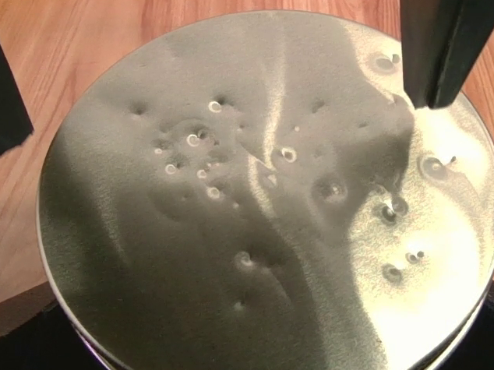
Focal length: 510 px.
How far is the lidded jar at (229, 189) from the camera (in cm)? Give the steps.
Physical size ≈ 8.0 cm
Endpoints: (96, 81), (443, 361)
Size in pixels = √((443 − 96)² + (361 − 81)²) = 446 px
Depth = focal length × physical size ÷ size in pixels = 510 × 8.0 ÷ 446 = 9.1 cm
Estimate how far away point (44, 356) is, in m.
0.09
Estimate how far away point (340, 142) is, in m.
0.09
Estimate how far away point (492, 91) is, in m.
0.19
